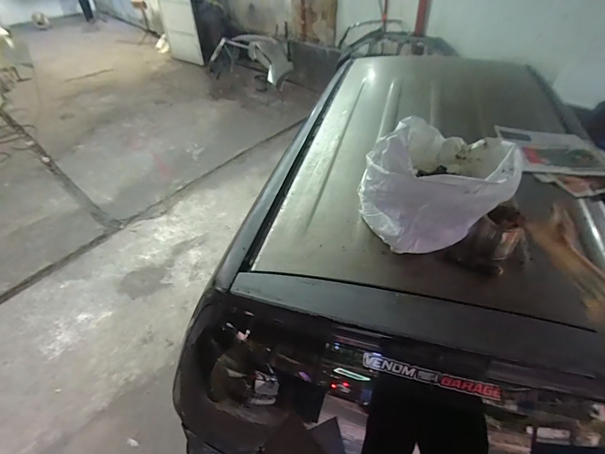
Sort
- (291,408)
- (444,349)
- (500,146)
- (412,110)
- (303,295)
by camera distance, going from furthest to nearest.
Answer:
(412,110)
(291,408)
(500,146)
(303,295)
(444,349)

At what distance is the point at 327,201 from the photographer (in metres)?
1.133

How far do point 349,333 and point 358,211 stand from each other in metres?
0.392

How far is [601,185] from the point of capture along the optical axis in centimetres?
110.6

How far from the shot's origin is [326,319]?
790 mm

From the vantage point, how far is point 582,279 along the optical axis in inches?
20.61

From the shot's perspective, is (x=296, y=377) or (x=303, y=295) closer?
(x=303, y=295)

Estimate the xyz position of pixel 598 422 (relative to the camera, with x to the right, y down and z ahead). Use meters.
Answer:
(0.968, 0.640, 1.116)

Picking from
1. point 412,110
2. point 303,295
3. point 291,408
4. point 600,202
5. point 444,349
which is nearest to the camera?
point 444,349

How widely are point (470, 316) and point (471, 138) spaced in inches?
72.44

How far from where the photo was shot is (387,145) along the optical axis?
845 mm

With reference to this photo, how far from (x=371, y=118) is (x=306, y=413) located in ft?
4.283

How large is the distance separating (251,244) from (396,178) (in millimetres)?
471

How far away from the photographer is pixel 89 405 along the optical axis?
7.583ft

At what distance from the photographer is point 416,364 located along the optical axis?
2.474 feet

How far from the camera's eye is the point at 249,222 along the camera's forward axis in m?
1.135

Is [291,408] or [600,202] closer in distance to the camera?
[600,202]

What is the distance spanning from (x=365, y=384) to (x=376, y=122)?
1.181m

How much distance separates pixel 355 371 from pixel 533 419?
61.3 centimetres

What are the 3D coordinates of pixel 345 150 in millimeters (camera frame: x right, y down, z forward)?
(170, -303, 1352)

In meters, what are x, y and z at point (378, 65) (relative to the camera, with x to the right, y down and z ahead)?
(0.503, -1.069, 2.260)

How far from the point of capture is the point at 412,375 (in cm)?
75.8

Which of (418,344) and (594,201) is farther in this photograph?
(594,201)
